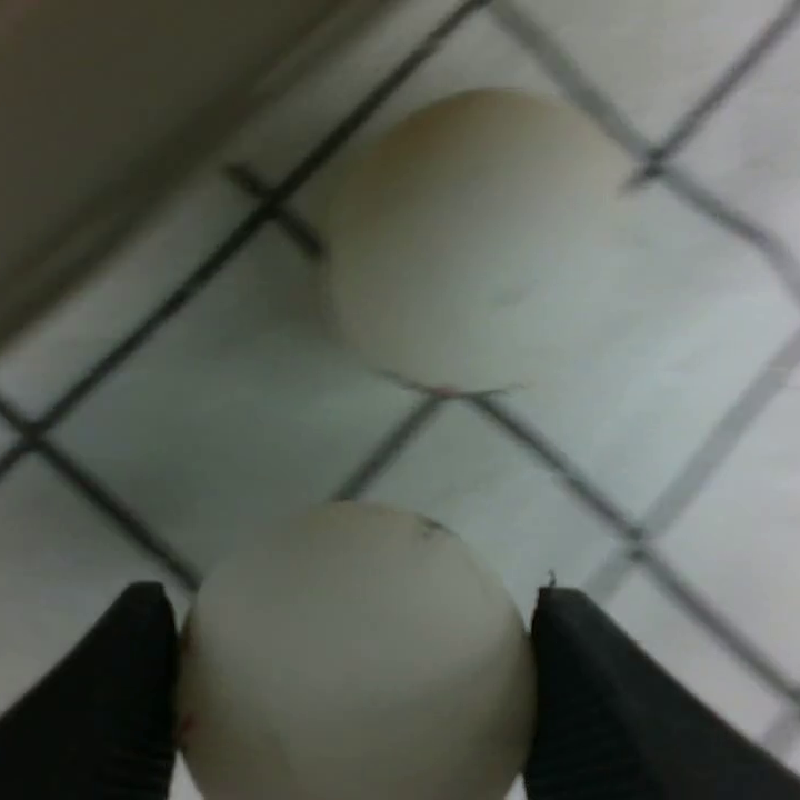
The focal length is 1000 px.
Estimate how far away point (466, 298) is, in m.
0.120
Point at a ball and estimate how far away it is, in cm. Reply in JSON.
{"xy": [357, 687], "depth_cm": 9.6}
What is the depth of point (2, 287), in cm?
6.2
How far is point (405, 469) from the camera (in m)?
0.156
